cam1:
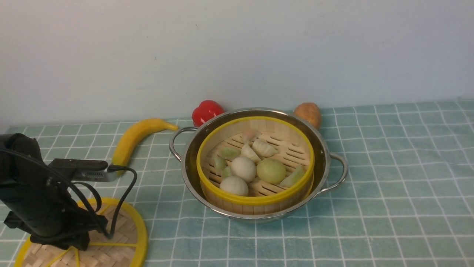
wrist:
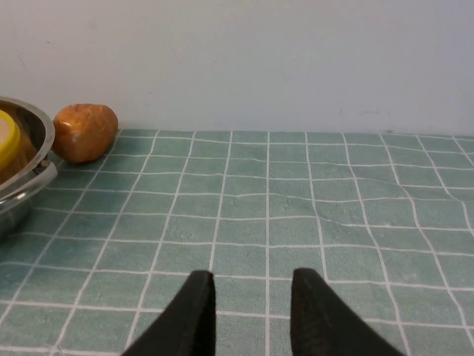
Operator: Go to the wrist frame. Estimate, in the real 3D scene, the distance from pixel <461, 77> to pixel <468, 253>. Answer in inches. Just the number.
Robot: 10
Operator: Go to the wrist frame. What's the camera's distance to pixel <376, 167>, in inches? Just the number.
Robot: 20
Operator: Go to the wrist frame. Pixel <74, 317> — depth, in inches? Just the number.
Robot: 13
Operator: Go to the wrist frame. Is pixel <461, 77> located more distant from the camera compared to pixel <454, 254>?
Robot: Yes
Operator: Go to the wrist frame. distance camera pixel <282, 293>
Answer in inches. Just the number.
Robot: 14
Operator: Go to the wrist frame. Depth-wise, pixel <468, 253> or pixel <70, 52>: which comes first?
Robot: pixel <468, 253>
